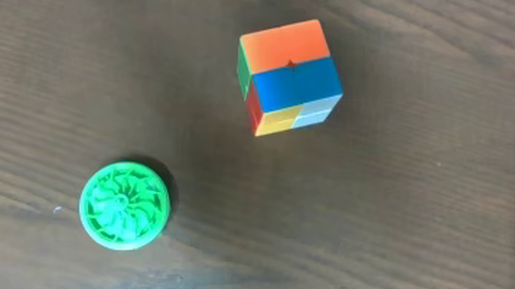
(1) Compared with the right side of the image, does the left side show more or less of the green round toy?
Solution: More
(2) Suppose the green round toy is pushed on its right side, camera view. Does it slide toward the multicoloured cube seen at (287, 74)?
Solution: No
